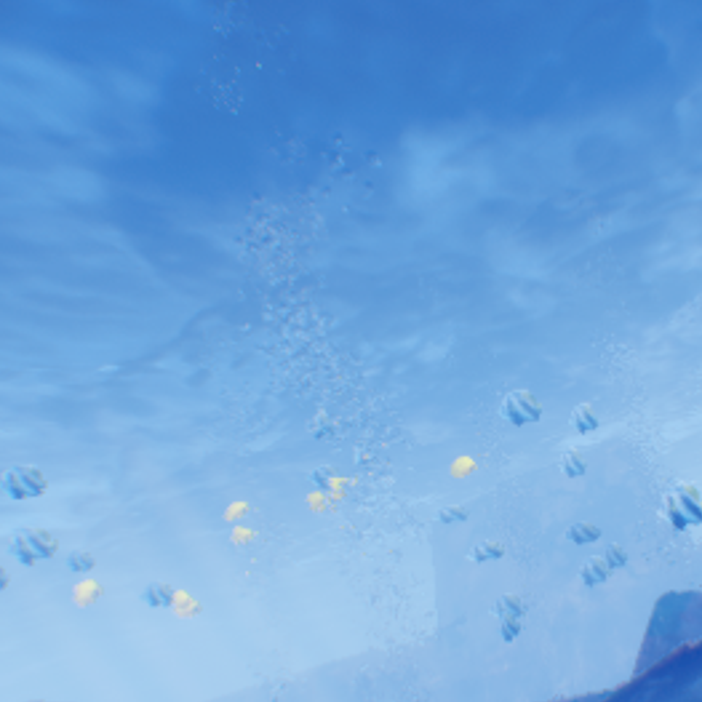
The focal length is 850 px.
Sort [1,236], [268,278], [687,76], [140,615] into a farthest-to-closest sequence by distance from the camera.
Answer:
[140,615] → [268,278] → [1,236] → [687,76]

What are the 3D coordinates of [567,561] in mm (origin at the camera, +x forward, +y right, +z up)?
(29416, 7804, -7644)

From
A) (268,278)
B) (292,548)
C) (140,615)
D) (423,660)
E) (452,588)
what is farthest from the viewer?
(140,615)

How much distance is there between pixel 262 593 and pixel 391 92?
48853 millimetres

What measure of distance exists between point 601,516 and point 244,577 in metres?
27.1

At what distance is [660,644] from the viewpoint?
10.5m

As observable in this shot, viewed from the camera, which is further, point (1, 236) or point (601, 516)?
point (601, 516)

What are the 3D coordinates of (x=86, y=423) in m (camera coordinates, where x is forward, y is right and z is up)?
(24.32, -6.69, -2.07)

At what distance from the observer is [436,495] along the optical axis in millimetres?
40719

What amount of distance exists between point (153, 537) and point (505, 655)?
54.9ft

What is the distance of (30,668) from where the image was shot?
67523 millimetres

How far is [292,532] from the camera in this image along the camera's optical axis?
41936mm

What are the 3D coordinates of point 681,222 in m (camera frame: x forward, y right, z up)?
(19.29, 7.71, 2.98)

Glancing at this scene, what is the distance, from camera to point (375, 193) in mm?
16426

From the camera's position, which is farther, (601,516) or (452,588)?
(452,588)

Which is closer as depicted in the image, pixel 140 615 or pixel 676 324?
pixel 676 324

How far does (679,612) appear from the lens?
35.2 ft

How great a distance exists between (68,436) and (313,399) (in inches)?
257

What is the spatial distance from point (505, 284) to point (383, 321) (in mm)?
3162

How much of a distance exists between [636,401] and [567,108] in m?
20.0

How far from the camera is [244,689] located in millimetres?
32818

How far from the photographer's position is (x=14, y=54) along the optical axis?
1246 cm

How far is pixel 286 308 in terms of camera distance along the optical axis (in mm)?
20090
